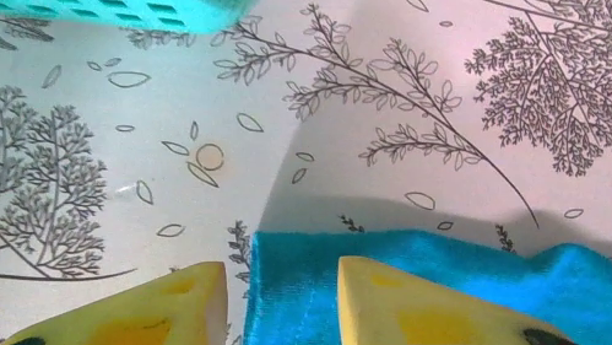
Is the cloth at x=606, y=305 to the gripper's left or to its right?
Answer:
right
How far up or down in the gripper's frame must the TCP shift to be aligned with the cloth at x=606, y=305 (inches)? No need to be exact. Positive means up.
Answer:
-1
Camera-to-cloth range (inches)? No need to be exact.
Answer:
5
